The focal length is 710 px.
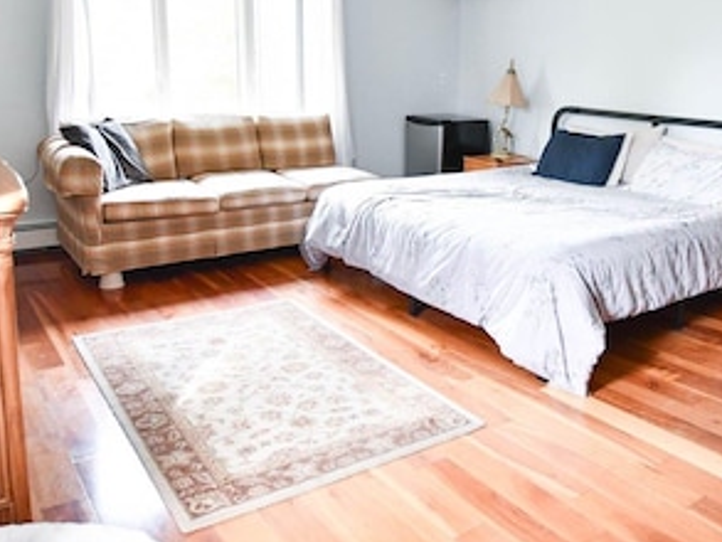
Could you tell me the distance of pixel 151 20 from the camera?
4869mm

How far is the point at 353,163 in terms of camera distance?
5684mm

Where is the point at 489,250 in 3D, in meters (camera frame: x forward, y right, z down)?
(3.07, 0.57, -0.10)

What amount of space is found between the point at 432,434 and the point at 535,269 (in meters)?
0.79

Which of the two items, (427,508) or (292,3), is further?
(292,3)

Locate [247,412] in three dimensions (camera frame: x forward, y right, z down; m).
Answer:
(2.79, -0.39, 0.51)

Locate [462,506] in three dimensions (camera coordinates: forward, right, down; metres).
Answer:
(2.16, 0.31, 0.69)

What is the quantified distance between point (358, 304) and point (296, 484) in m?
1.67

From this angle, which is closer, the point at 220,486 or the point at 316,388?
the point at 220,486

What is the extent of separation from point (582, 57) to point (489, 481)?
3.65 metres

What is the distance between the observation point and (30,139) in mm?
4732

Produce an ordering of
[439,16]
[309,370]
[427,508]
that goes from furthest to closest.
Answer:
[439,16], [309,370], [427,508]

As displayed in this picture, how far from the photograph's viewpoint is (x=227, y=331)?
141 inches

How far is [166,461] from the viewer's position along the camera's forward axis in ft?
8.20

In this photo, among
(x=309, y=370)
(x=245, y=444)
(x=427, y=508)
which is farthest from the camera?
(x=309, y=370)

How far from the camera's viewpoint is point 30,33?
4.56 m

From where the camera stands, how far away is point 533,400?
109 inches

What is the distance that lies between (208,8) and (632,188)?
10.4 ft

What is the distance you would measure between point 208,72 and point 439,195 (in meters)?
2.23

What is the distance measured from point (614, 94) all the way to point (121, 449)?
379cm

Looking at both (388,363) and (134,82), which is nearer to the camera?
(388,363)

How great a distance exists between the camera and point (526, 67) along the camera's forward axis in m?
5.43

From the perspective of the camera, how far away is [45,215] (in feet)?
16.1
